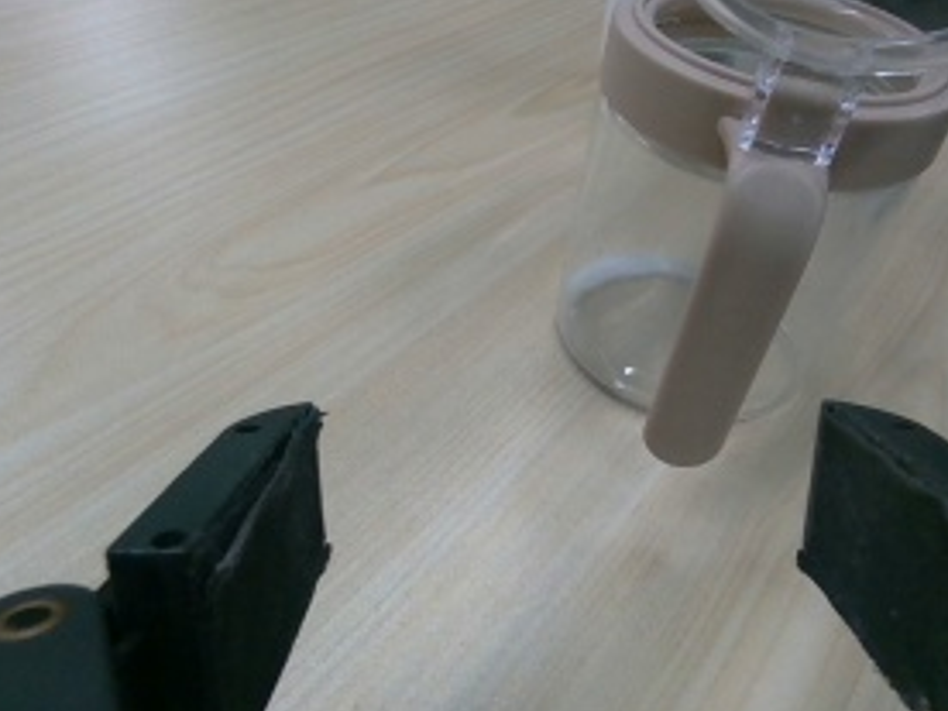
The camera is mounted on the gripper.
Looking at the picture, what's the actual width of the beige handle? 0.7 inches
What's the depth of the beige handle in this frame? 5.1 inches
